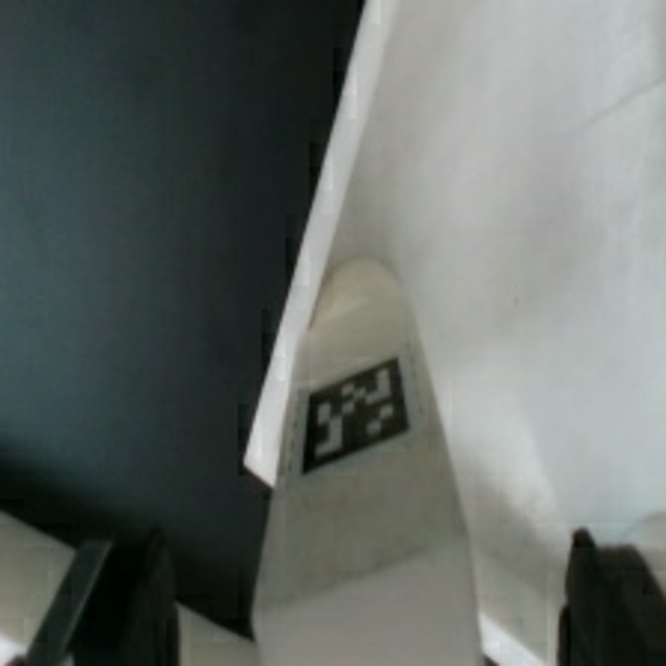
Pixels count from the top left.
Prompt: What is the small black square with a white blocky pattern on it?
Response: A printed fiducial marker

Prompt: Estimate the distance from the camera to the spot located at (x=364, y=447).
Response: 0.08 metres.

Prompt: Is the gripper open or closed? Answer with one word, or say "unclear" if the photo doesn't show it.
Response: Unclear

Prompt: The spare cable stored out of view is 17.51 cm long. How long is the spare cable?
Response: The spare cable is 17.51 cm long.

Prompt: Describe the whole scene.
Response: A pale, tapered piece with a rounded tip reaches up from the bottom of the photo, with a black and white marker stuck on it. Behind it, a dark surface fills the left side and a whitish surface with a straight edge fills the right. Dark parts show in both lower corners, and the picture is rather blurry.

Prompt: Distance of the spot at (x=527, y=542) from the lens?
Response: 0.17 metres.

